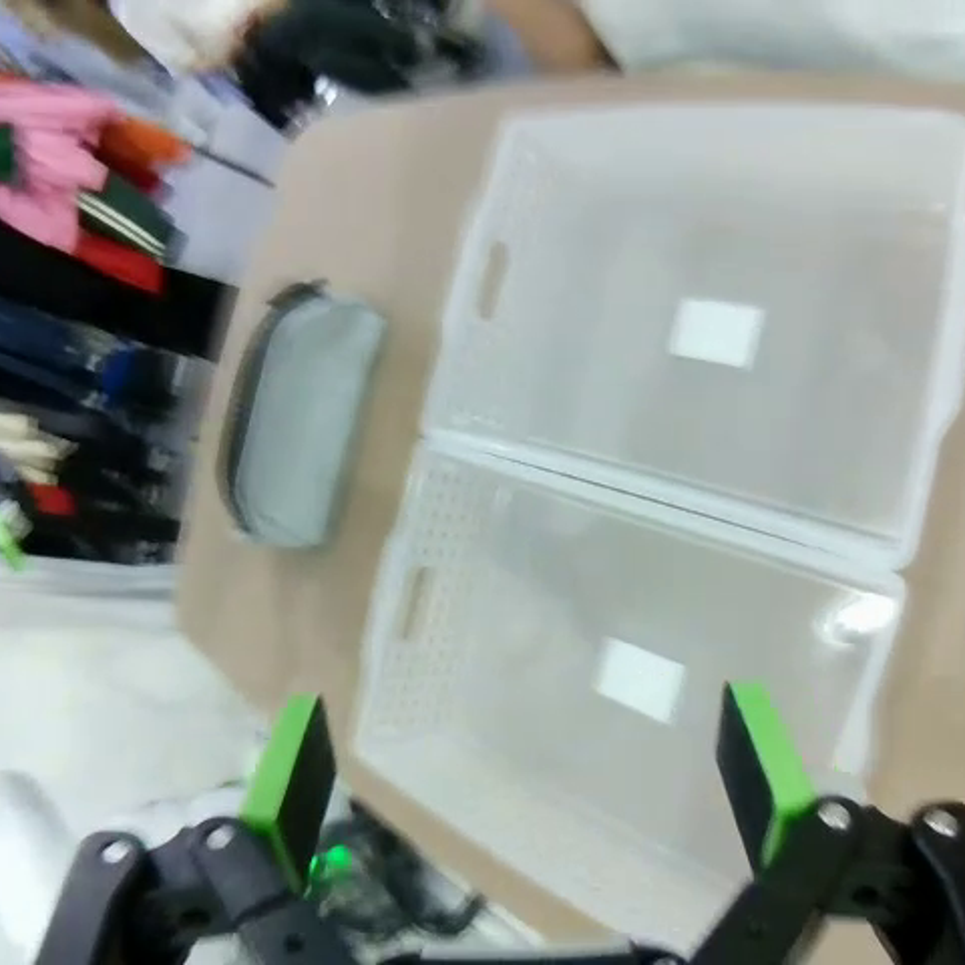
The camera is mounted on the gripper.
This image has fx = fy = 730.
### how long is the thing, the pouch at (296, 441)
[cm] Return JSON.
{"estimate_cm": 21.0}

### Guess how far the pouch at (296, 441) is from the lens. [cm] Return JSON.
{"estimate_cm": 58.4}

